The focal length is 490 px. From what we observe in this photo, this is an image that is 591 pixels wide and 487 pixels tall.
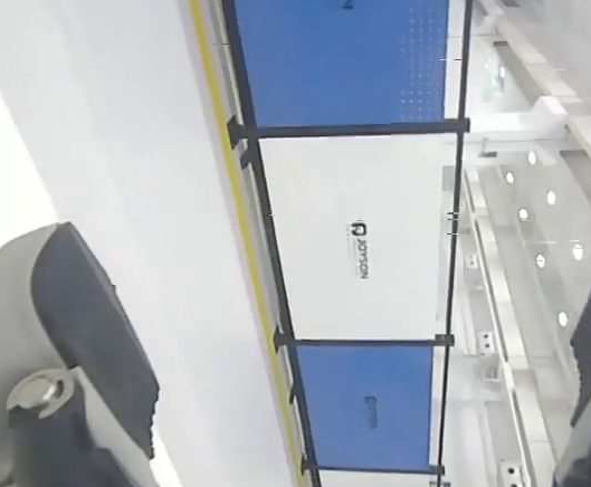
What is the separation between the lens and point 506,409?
4904 millimetres

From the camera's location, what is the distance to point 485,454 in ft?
15.378

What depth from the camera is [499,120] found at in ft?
17.401

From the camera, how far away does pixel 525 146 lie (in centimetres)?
540.2

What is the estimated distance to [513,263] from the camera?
5597 millimetres

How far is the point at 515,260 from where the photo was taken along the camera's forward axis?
5.608 metres

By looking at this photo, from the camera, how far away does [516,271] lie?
5.547 metres

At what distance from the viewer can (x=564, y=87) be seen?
5099 millimetres
